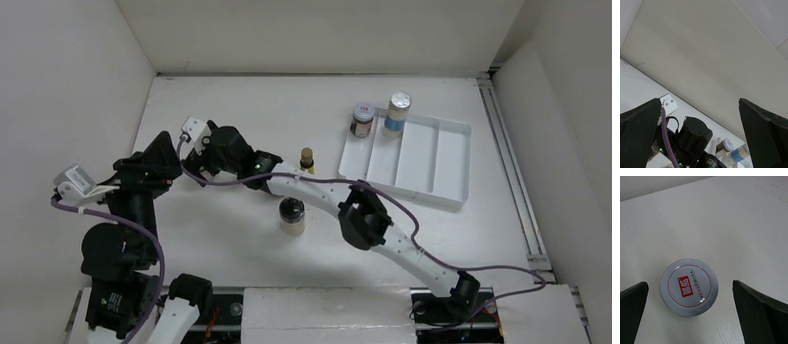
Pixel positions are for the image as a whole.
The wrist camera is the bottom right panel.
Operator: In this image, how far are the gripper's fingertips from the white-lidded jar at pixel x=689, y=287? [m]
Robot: 0.004
